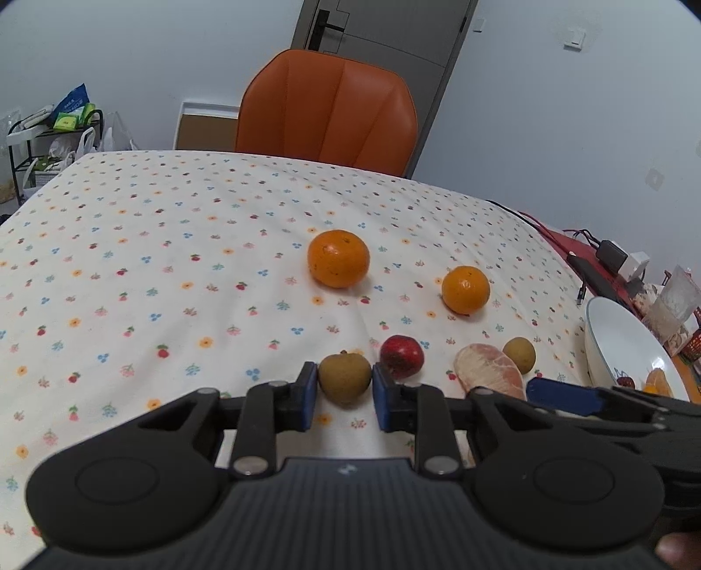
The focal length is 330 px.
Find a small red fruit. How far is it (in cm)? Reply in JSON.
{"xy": [402, 362], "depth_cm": 17.8}
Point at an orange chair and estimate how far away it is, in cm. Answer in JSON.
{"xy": [327, 110], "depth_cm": 81.9}
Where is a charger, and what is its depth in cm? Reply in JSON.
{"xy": [614, 257], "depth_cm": 48.8}
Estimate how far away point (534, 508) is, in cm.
4.2
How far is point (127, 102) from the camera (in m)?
1.239
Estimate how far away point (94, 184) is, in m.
0.259
